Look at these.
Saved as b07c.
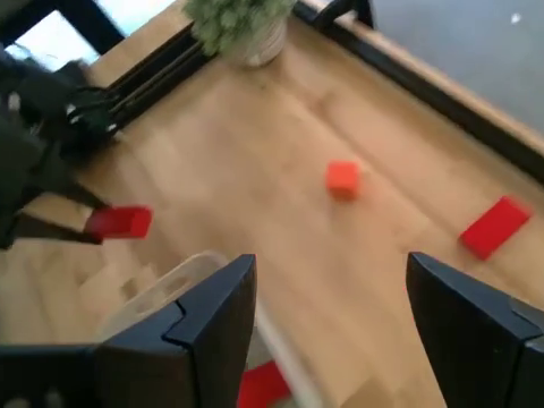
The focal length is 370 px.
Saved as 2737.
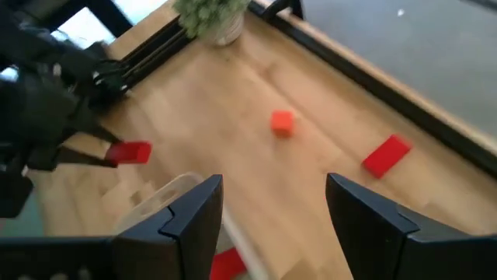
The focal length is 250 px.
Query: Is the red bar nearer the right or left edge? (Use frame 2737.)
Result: Right
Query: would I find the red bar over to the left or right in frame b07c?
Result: Right
